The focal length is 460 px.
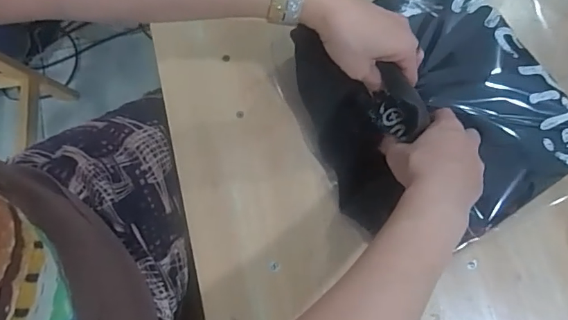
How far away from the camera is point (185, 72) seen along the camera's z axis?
0.491 meters

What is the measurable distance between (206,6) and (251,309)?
260mm

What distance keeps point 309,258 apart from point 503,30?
307 mm

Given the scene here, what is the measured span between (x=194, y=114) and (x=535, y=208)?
34.8 cm

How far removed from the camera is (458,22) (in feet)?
1.575

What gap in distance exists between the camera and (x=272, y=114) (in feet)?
1.558

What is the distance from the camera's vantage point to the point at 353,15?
0.368 metres

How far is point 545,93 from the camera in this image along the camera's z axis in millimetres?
449

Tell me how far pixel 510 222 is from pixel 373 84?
0.186m

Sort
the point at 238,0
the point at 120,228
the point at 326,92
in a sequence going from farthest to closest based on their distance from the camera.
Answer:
the point at 326,92 > the point at 120,228 > the point at 238,0

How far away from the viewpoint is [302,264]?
1.408ft

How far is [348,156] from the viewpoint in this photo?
45.3cm

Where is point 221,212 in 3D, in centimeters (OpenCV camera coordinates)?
(-5.9, 5.1, 45.0)

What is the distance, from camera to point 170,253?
44.8 cm

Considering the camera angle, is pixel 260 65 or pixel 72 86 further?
pixel 72 86

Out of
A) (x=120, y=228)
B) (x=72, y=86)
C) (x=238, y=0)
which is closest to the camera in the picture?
(x=238, y=0)

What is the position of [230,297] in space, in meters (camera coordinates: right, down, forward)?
(-0.047, 0.123, 0.423)

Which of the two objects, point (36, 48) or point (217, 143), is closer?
point (217, 143)

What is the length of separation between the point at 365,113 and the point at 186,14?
7.57 inches

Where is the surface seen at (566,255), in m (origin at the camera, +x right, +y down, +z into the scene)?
(0.265, 0.090, 0.419)

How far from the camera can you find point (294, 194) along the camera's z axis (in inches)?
17.82

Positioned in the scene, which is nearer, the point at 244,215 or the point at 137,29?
the point at 244,215

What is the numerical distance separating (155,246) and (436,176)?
0.866 feet
